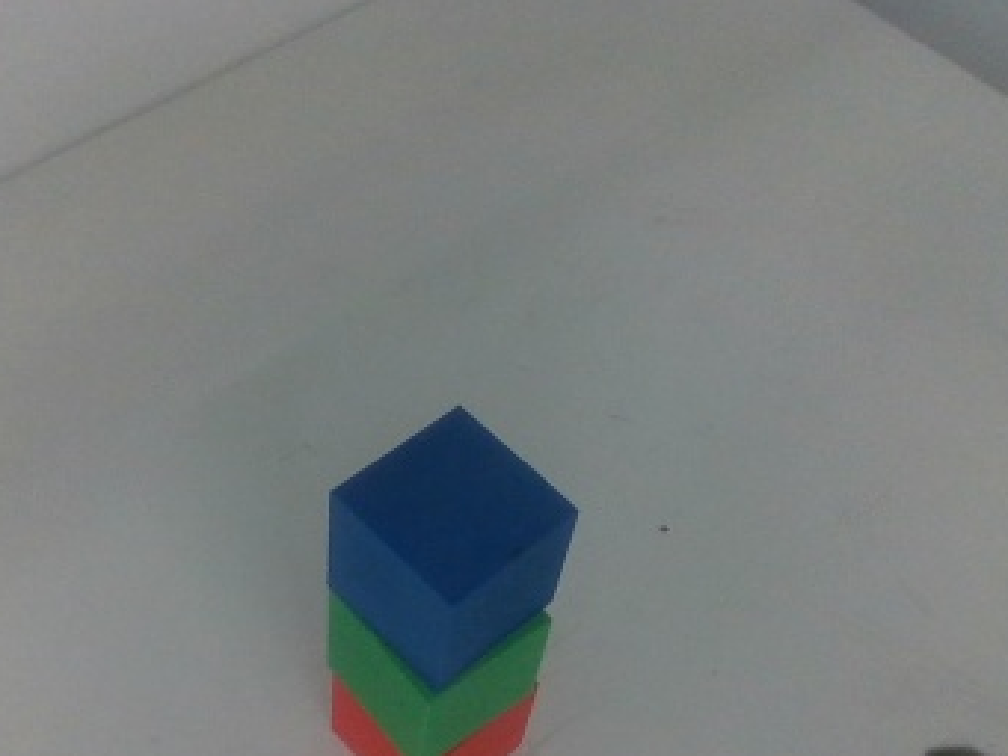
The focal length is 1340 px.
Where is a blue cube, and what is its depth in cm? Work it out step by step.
Location: (449, 523)
Endpoints: (366, 620), (523, 463)
Apparent size = sqrt((523 - 366)^2 + (620 - 463)^2) = 222 px
Real size ≈ 6.4 cm
Distance = focal length * real size / apparent size = 1340 * 6.4 / 222 = 38.6 cm
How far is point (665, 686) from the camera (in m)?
0.520
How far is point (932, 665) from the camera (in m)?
0.531
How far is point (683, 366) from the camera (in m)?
0.620
